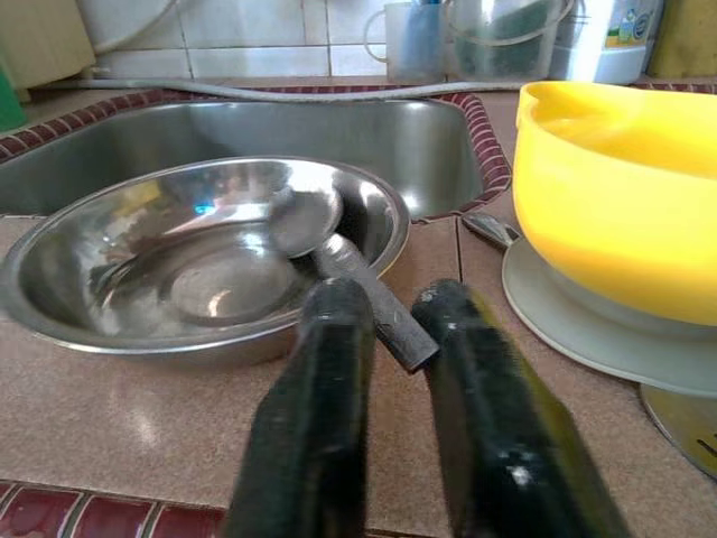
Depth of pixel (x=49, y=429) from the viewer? 132mm.
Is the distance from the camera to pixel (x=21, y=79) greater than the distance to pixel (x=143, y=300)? Yes.
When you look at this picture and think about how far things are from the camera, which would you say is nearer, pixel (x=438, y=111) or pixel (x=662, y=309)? Pixel (x=662, y=309).
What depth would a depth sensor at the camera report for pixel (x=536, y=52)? 441mm.
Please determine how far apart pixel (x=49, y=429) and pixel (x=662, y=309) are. 179mm.
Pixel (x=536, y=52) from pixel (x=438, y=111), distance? 108mm.
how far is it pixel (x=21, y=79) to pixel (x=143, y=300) 446mm.
